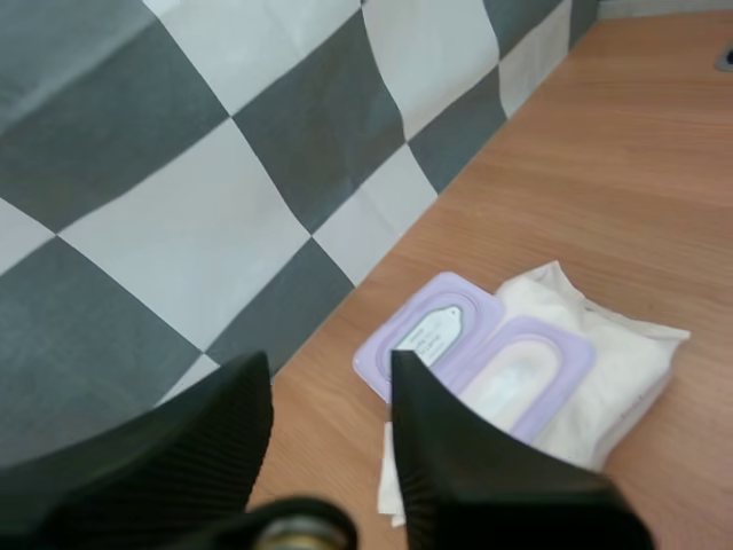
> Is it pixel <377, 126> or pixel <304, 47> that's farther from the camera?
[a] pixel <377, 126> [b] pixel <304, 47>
[a] pixel <377, 126>
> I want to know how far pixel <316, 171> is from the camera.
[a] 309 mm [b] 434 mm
[b] 434 mm
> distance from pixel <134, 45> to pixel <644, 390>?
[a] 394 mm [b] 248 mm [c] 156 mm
[a] 394 mm
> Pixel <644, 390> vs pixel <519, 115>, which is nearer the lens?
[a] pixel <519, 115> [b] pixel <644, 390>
[b] pixel <644, 390>
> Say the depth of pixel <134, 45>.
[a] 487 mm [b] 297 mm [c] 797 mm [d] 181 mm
[b] 297 mm
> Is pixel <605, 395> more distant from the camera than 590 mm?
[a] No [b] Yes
[a] No
